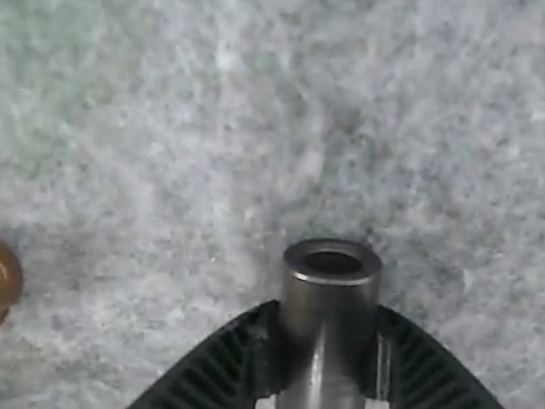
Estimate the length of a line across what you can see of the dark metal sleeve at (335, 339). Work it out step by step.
Actual size ≈ 1.6 cm
Edges: (283, 335), (370, 342)
Size in the image = √((370 − 283)² + (342 − 335)²) = 87 px
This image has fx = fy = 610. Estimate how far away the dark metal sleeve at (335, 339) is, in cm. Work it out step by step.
Depth = focal length × actual size / size in the image = 610 × 1.6 / 87 = 11.2 cm
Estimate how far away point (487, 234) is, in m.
0.12
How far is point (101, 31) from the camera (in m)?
0.11
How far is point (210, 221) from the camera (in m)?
0.12
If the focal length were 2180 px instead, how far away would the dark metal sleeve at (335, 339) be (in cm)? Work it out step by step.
Depth = focal length × actual size / size in the image = 2180 × 1.6 / 87 = 40.1 cm
